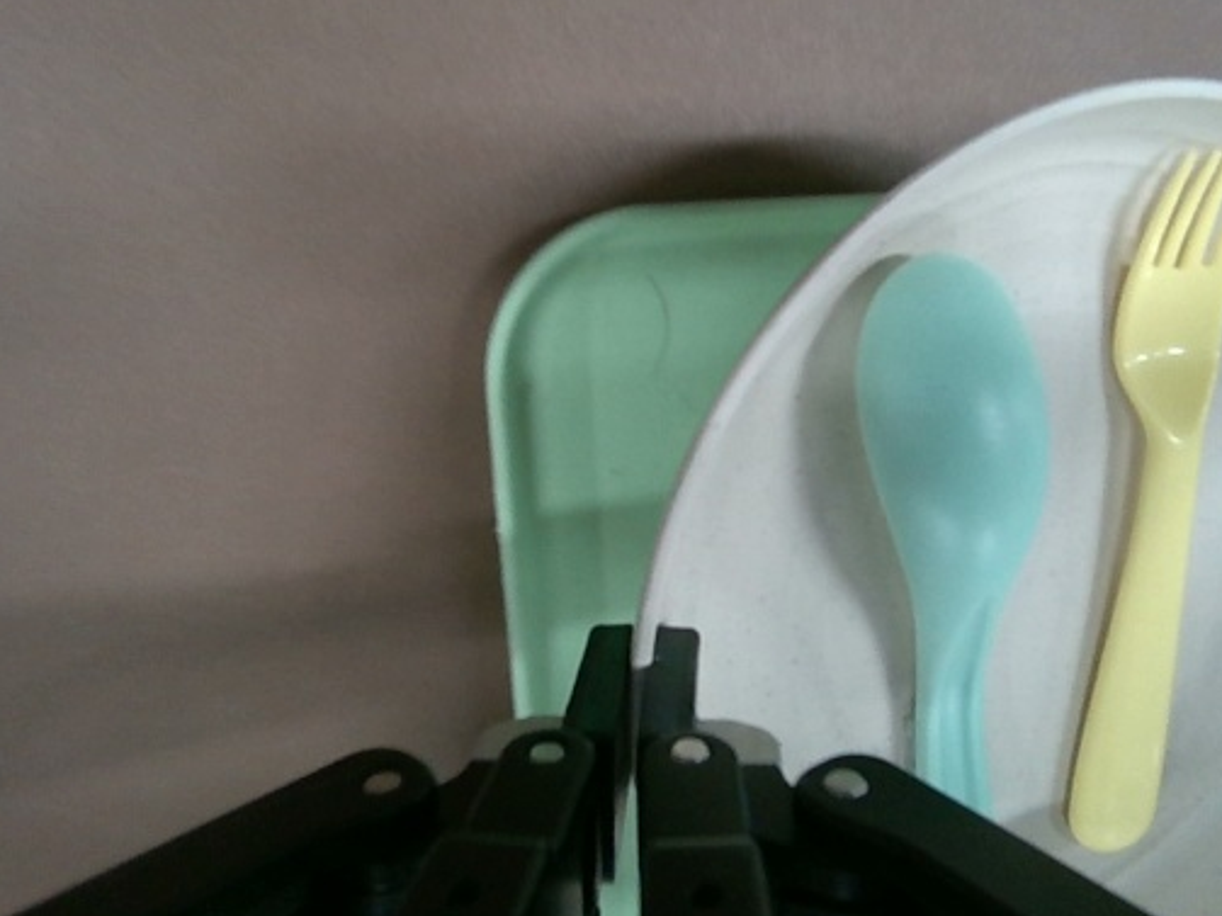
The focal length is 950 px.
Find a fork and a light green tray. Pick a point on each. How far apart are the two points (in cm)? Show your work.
Fork: at (1169, 321), depth ≈ 18.6 cm
Light green tray: at (625, 324), depth ≈ 19.4 cm
Gap across the image ≈ 10.9 cm
Depth gap = 19.4 - 18.6 = 0.8 cm
Straight-line distance = sqrt(gap across the image^2 + depth gap^2) = sqrt(10.9^2 + 0.8^2) = 10.9 cm
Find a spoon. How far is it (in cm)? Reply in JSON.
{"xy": [948, 385], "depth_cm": 16.2}
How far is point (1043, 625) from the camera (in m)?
0.20
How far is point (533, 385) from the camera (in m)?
0.19
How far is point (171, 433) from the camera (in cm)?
16.9
